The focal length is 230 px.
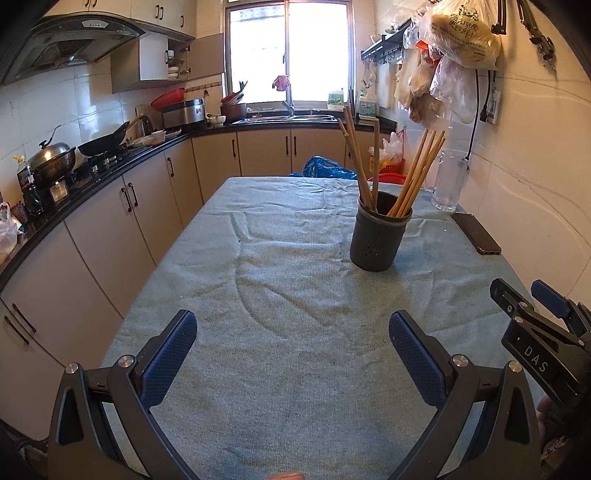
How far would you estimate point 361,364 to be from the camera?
216mm

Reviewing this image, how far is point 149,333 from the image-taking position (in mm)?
233

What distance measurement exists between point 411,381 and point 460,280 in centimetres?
21.5

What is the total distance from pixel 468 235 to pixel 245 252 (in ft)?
1.599

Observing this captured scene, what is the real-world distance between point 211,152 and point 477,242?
1.623 m

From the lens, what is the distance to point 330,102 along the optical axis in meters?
1.690

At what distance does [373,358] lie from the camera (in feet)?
0.724

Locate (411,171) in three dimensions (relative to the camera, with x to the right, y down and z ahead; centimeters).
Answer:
(17.3, -11.0, 29.0)

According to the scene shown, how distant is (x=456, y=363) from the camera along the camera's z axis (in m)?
0.061

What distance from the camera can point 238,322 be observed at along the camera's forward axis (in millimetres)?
262

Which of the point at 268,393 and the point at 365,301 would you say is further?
the point at 365,301

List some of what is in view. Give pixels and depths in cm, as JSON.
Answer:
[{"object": "dark utensil holder", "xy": [379, 240], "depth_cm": 30.0}, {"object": "desk", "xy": [281, 369], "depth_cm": 21.4}]

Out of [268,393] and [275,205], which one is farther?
[275,205]

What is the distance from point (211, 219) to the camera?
0.458 metres

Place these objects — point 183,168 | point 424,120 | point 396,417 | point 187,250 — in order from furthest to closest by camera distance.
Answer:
point 183,168 → point 424,120 → point 187,250 → point 396,417

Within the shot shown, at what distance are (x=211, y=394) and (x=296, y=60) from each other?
7.325ft

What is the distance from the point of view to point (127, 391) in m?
0.044

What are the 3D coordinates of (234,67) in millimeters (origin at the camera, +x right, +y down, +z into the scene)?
(-546, -1651, 1571)
